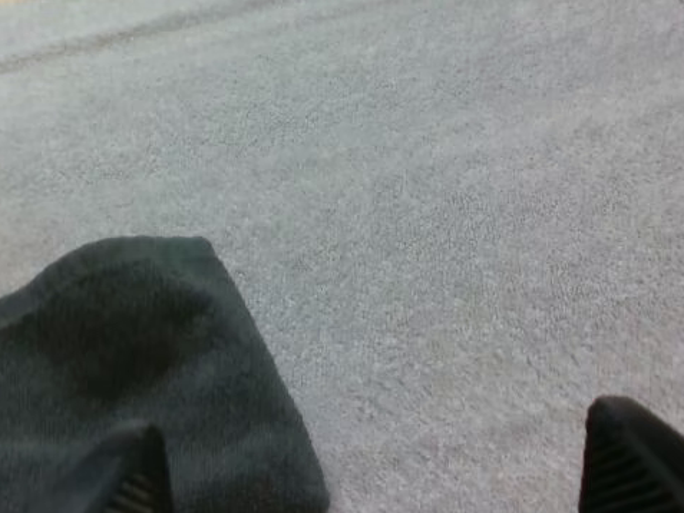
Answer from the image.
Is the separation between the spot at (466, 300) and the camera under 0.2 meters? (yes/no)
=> no
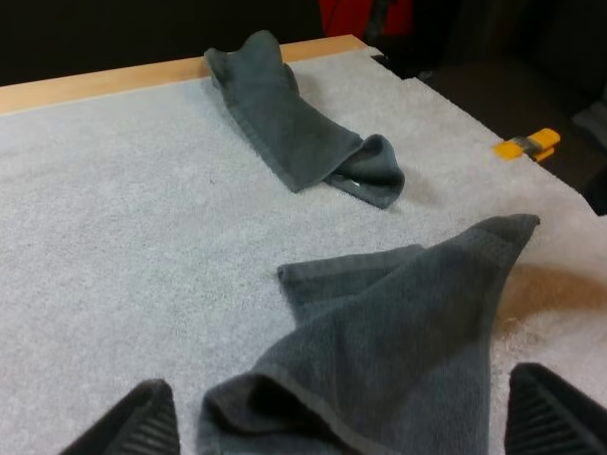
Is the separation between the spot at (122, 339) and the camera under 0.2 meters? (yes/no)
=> no
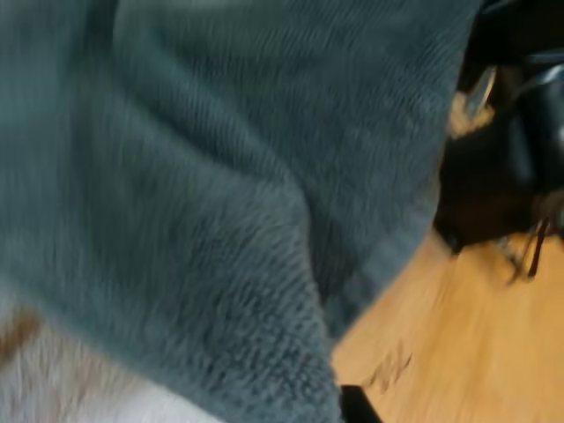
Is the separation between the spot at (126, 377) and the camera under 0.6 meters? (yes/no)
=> yes
